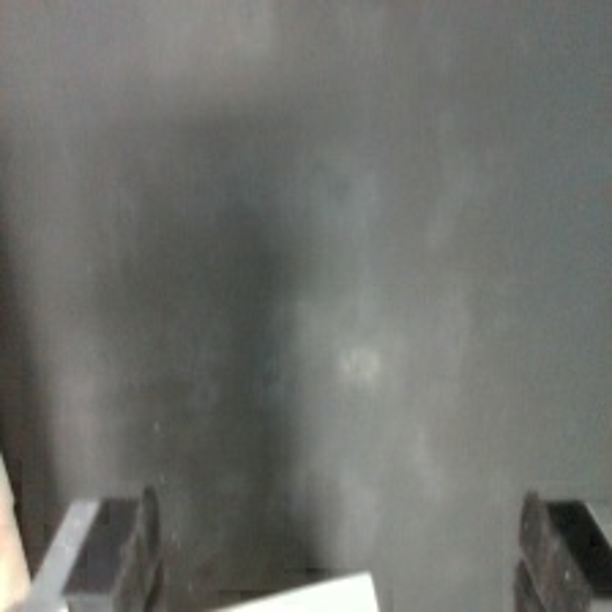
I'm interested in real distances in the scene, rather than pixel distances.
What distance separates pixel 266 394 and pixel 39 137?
81mm

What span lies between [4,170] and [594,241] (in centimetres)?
19.3

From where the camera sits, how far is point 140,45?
0.120 meters

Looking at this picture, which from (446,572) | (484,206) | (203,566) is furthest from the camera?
(446,572)

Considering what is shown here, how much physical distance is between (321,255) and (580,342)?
0.105 meters

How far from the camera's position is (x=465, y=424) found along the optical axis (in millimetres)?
169

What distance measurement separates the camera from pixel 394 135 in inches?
5.37

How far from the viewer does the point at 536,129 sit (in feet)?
0.469

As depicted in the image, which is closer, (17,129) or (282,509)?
(17,129)

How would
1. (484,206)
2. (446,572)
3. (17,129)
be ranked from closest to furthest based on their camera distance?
(17,129)
(484,206)
(446,572)

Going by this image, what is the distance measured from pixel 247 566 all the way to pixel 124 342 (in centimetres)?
6.9

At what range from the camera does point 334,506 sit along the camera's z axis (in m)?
0.170

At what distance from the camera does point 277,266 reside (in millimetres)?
142

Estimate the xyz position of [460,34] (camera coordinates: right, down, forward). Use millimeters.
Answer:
(46, -46, 132)

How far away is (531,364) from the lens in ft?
0.547

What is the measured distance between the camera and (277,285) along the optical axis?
14.3 cm

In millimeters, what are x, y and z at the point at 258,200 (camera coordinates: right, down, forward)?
(-16, -18, 135)

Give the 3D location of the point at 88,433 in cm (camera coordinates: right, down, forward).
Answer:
(-7.5, 2.5, 14.7)

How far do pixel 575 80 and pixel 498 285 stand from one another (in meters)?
0.044

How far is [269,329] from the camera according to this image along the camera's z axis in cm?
14.7

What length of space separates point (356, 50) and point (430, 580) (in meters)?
0.131

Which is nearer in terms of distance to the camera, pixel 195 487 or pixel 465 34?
pixel 465 34

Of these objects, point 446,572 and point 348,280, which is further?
point 446,572
